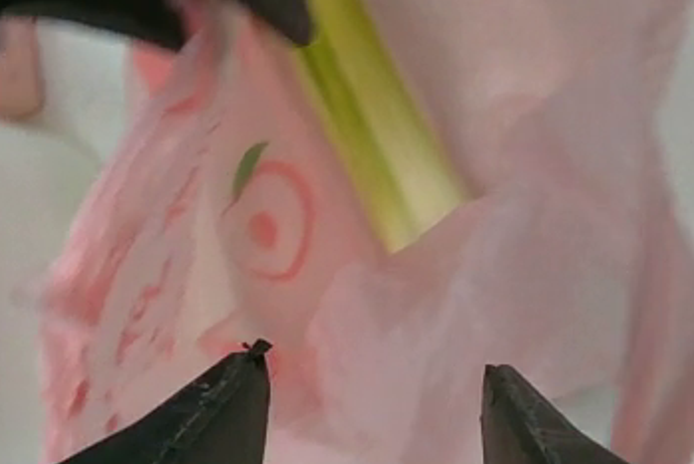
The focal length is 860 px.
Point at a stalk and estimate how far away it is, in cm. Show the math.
Position in the image: (376, 114)
Endpoints: (298, 68), (377, 34)
Size in pixels = sqrt((377 - 298)^2 + (68 - 34)^2) = 86 px
Real size: about 4.3 cm
Depth = focal length * real size / size in pixels = 860 * 4.3 / 86 = 43.0 cm
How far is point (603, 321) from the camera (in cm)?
36.2
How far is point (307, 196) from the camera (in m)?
0.421
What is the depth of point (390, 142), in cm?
39.2
